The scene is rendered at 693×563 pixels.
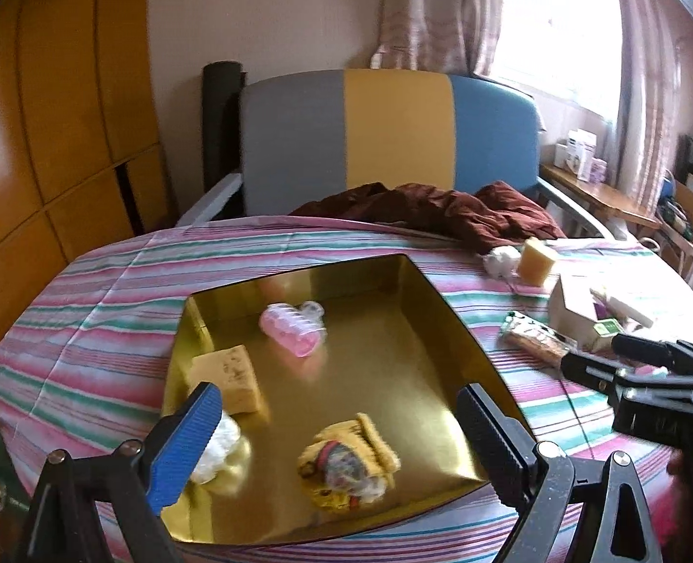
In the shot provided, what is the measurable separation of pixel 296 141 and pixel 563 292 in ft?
3.008

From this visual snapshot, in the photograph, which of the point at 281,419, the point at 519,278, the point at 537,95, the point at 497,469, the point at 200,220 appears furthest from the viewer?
the point at 537,95

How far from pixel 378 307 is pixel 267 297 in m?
0.137

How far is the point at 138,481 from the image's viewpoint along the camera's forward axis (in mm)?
48

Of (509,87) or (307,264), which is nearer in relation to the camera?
(307,264)

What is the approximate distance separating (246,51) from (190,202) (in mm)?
797

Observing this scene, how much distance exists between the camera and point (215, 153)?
3.326ft

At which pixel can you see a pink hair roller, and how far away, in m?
(293, 330), 0.296 m

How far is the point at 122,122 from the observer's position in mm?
820

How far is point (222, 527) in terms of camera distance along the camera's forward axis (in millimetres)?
159

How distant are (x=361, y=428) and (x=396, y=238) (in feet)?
1.206

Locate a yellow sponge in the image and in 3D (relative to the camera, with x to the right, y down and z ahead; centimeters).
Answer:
(235, 379), at (-10.0, 8.8, 24.4)

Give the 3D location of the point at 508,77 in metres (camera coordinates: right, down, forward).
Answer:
(0.759, -0.966, 1.003)

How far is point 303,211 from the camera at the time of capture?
0.799 metres

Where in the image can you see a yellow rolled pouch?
(347, 459)

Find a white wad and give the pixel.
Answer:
(222, 439)

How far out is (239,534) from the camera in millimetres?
157

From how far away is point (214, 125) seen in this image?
3.175 ft

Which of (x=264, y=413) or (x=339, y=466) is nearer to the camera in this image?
(x=339, y=466)

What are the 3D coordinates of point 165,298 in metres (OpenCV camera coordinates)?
(-0.278, 0.022, 0.400)

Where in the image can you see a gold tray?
[461, 328]

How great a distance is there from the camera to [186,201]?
4.365 feet
